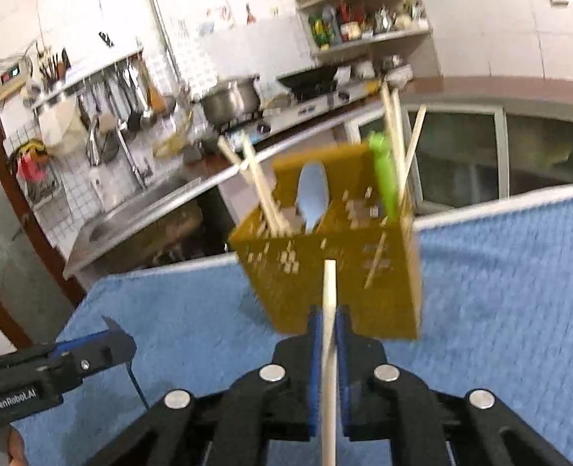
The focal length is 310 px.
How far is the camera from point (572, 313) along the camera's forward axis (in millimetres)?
187

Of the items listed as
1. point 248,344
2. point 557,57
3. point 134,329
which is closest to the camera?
point 248,344

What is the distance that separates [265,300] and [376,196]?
14.8 cm

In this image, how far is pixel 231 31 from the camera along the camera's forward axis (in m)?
1.394

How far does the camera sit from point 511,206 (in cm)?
35.0

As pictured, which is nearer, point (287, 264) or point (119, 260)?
point (287, 264)

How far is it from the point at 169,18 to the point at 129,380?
5.204 ft

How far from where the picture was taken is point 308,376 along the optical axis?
0.078m

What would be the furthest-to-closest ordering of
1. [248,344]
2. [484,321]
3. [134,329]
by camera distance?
[134,329], [248,344], [484,321]

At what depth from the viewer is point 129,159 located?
47.50 inches

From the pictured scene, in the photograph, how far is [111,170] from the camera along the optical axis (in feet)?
4.226

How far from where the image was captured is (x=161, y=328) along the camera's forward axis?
41.1 centimetres

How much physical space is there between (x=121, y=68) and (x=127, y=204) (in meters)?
0.623

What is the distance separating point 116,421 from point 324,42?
1.947m

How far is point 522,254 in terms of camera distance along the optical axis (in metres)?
0.277

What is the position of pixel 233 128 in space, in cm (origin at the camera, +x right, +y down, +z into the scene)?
(-22.4, -42.0, 119.4)

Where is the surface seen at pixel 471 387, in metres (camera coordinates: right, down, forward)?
(0.143, 0.126, 0.191)

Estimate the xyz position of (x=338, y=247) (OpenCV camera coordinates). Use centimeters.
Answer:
(3.9, 1.1, 23.1)

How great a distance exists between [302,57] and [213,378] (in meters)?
1.820

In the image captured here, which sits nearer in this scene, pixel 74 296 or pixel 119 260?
pixel 119 260

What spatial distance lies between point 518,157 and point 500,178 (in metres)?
0.127

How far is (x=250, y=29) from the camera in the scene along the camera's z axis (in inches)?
56.81
